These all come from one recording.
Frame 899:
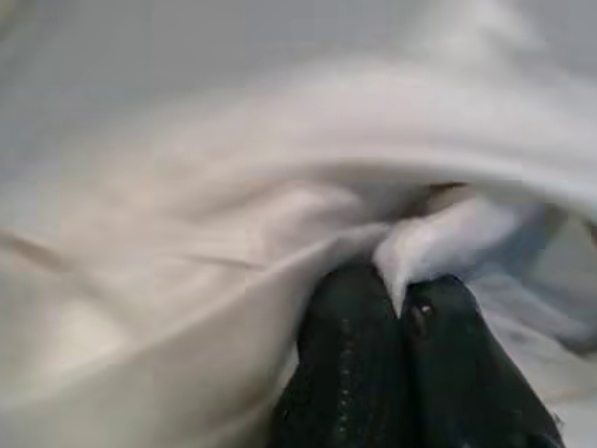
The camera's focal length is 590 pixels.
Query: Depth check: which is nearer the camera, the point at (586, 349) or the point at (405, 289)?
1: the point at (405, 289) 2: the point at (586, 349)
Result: 1
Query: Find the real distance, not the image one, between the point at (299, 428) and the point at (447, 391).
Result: 0.016 meters.
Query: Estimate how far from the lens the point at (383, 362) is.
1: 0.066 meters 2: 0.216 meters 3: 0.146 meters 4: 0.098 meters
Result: 1
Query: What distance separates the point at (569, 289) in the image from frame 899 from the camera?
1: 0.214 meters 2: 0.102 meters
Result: 2
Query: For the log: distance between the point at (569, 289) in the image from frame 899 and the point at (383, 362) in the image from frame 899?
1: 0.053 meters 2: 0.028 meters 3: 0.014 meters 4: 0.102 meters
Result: 1
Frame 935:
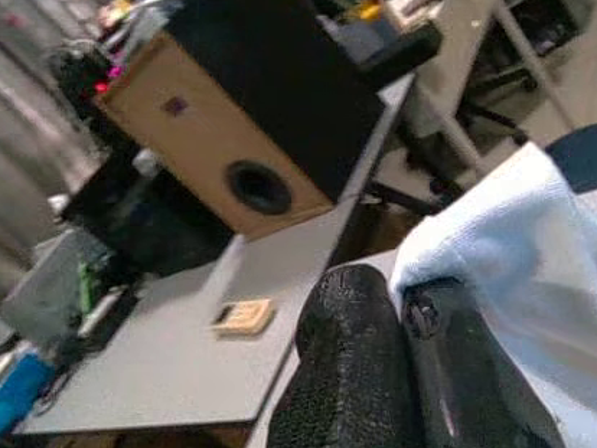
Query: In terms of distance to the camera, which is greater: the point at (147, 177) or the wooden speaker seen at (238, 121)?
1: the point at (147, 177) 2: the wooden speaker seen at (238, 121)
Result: 1
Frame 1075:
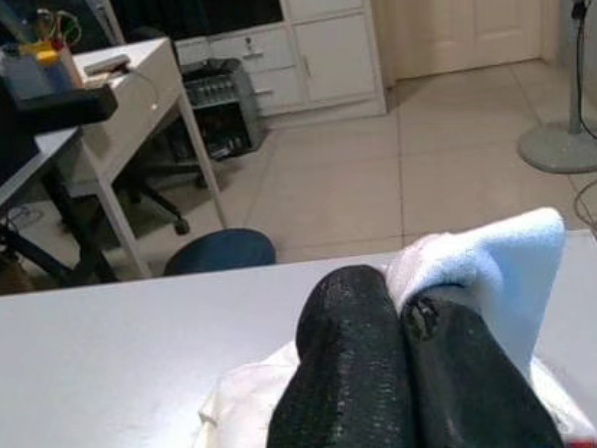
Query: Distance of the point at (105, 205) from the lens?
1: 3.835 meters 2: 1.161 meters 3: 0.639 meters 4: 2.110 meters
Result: 2
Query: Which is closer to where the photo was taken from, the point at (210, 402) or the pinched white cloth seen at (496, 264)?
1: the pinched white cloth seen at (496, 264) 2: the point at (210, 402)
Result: 1
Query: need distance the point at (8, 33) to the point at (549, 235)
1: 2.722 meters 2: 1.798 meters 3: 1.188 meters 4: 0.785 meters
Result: 3
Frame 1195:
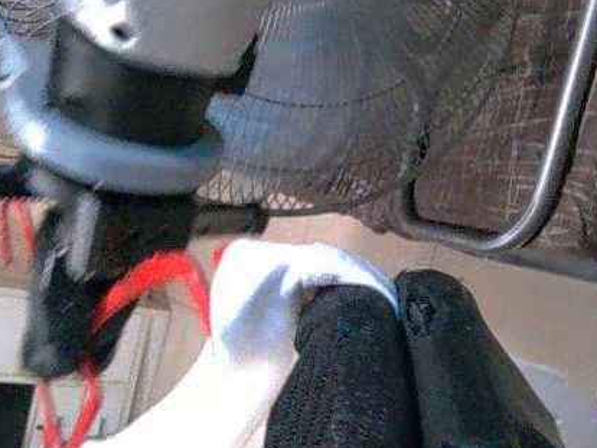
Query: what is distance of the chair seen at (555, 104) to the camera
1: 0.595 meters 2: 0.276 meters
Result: 1
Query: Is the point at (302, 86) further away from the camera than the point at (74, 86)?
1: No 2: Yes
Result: 2
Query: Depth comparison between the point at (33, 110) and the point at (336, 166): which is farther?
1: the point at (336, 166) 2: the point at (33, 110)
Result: 1
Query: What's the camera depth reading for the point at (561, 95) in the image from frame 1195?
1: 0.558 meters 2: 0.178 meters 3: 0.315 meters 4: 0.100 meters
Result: 1
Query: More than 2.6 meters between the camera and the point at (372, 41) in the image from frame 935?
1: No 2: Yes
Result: 1
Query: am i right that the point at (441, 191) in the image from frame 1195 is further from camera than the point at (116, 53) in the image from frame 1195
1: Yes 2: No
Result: 1
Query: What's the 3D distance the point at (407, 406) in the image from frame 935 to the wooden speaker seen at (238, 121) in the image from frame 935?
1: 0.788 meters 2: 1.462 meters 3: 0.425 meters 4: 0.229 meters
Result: 1
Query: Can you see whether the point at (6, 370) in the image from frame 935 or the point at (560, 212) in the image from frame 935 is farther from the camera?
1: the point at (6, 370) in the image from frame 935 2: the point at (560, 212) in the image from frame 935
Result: 1
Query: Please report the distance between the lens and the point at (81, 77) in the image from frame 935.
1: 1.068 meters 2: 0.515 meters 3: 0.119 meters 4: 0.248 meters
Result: 1
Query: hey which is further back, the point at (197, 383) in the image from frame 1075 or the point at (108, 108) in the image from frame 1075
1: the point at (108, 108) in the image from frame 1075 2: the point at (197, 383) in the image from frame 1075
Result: 1
